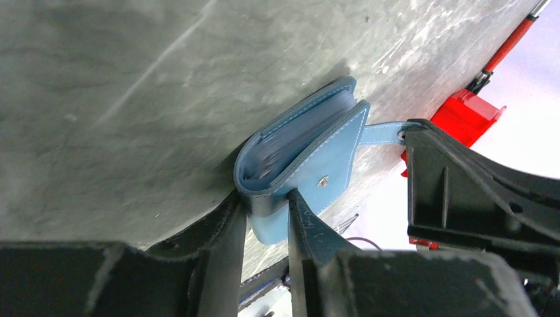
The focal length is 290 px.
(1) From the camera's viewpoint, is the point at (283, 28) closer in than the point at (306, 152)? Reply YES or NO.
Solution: YES
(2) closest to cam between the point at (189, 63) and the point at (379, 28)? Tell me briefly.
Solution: The point at (189, 63), by the look of it.
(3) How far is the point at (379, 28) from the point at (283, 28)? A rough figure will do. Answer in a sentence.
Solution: That's roughly 7 cm.
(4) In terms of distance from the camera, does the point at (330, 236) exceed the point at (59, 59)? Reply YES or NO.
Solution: YES
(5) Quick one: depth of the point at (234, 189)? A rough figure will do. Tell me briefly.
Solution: 14 cm.
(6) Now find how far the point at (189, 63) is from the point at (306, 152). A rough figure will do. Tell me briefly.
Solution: Estimated: 7 cm.
